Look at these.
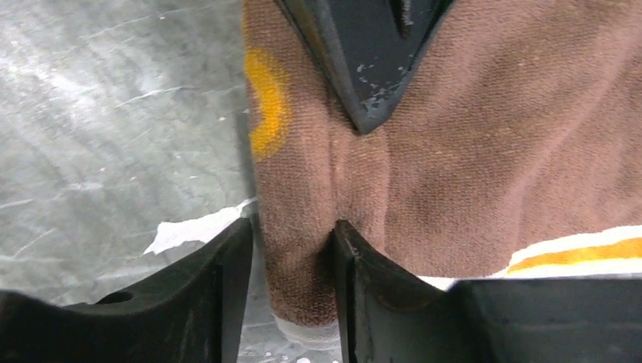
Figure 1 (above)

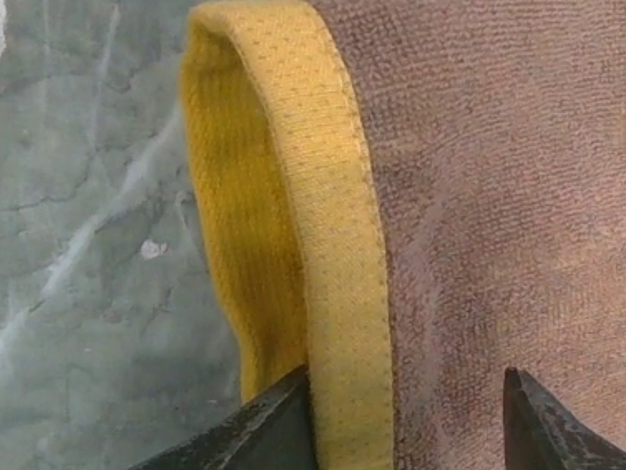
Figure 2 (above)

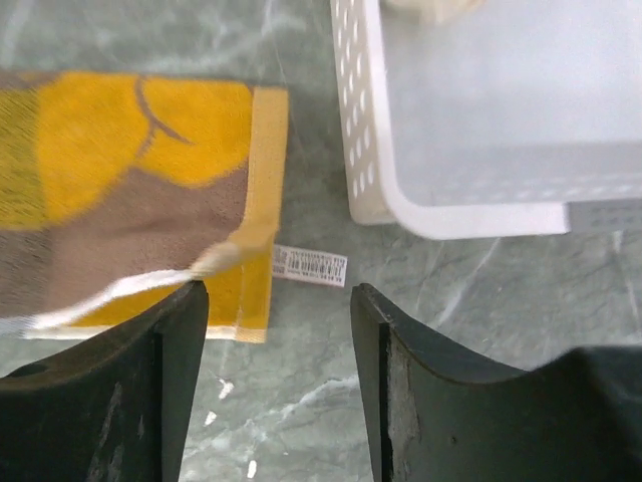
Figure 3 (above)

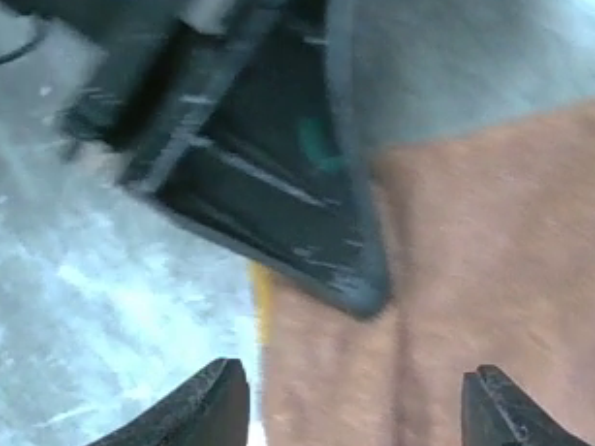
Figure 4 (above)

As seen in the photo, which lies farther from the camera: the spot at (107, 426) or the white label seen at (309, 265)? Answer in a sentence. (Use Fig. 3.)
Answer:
Between the white label seen at (309, 265) and the spot at (107, 426), the one that lies farther from the camera is the white label seen at (309, 265).
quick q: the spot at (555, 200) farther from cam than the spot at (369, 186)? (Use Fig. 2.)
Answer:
Yes.
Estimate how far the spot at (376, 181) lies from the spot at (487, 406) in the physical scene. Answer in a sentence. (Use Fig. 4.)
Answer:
The estimated distance from the spot at (376, 181) to the spot at (487, 406) is 6.3 in.
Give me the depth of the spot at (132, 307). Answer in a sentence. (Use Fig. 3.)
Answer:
The spot at (132, 307) sits 7.9 in from the camera.
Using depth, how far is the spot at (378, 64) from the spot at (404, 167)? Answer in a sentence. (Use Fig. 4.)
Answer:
Going straight from the spot at (378, 64) to the spot at (404, 167) covers 1.6 in.
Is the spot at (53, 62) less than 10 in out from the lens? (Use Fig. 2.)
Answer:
Yes.
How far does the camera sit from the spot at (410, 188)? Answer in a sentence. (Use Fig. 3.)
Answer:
The spot at (410, 188) appears at a camera distance of 9.1 in.
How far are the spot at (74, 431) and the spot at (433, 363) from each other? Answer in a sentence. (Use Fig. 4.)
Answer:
The spot at (433, 363) lies at a distance from the spot at (74, 431) of about 5.7 in.
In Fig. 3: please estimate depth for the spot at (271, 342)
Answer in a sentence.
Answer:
The spot at (271, 342) sits 8.4 in from the camera.
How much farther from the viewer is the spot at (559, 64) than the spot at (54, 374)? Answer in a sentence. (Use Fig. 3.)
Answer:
Behind the spot at (54, 374), at a greater camera distance, sits the spot at (559, 64), by 7.2 in.
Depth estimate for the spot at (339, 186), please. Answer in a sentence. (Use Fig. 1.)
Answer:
The photo places the spot at (339, 186) at a depth of 5.7 in.
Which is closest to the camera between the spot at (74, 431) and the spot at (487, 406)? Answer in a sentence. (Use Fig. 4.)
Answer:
Depth-wise, of the spot at (74, 431) and the spot at (487, 406), the nearer is the spot at (487, 406).
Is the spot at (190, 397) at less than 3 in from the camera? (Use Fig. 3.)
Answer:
No.
